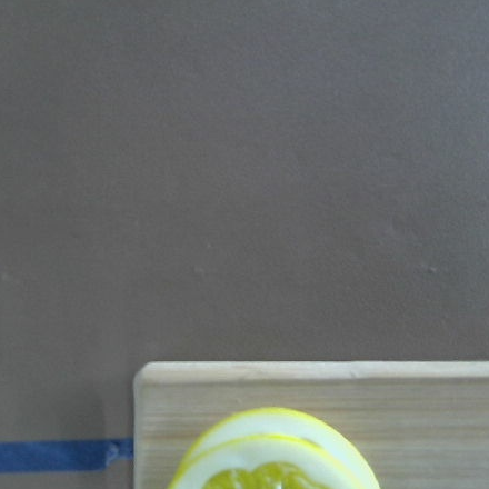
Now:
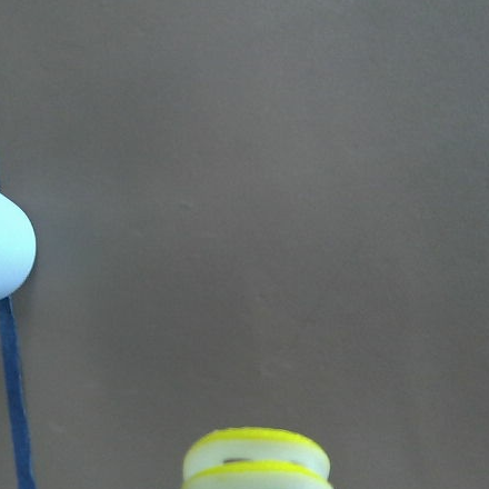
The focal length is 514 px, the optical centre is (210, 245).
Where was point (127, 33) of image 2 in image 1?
out of view
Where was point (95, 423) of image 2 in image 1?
out of view
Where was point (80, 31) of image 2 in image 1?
out of view
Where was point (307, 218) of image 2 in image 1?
out of view
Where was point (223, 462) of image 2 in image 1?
moved
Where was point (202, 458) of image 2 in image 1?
moved
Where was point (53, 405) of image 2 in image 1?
out of view
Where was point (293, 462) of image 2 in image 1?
moved
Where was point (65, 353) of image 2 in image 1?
out of view
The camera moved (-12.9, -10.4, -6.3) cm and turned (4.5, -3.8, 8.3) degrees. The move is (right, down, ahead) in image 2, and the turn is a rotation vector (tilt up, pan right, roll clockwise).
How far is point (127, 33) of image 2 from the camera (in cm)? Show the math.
Same point in image 1: out of view, so can't triangulate
Depth by eye ~ 28.8 cm
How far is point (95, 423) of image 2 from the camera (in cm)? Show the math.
Same point in image 1: out of view, so can't triangulate
Depth by eye ~ 26.4 cm
